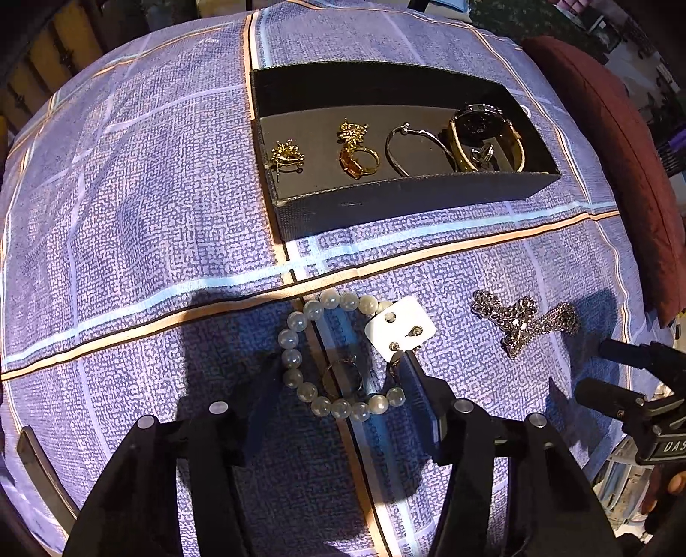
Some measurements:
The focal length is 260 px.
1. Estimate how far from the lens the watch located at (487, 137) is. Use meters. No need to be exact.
0.16
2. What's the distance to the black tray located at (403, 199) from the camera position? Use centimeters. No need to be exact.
13
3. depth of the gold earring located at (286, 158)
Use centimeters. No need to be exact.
14
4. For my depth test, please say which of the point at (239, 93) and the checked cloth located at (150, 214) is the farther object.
point at (239, 93)
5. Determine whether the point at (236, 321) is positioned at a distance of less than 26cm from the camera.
Yes
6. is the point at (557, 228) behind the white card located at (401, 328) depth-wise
Yes
